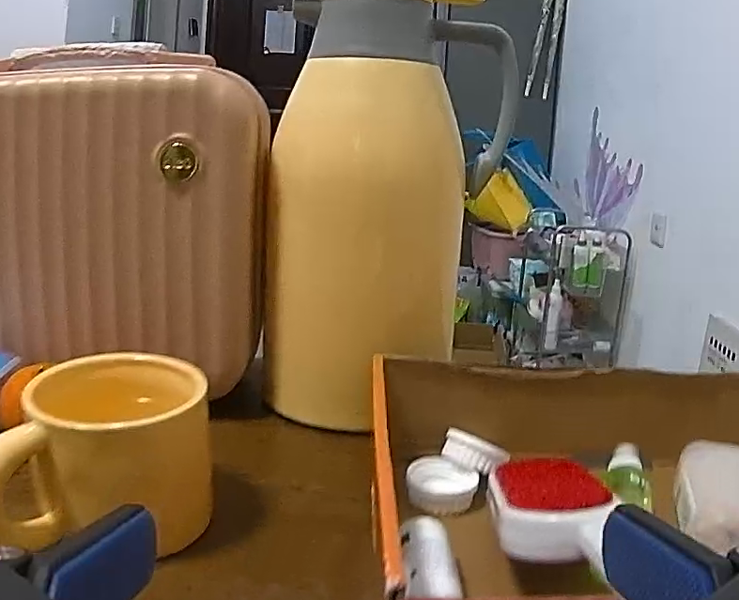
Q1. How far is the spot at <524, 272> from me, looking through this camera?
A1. Roughly 2.39 metres from the viewpoint.

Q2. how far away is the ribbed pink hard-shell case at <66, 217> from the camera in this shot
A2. Close to 0.44 metres.

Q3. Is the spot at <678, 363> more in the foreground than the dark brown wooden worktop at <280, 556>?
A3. No.

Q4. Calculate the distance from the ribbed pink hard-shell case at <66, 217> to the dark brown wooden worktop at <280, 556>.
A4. I'd say 0.26 metres.

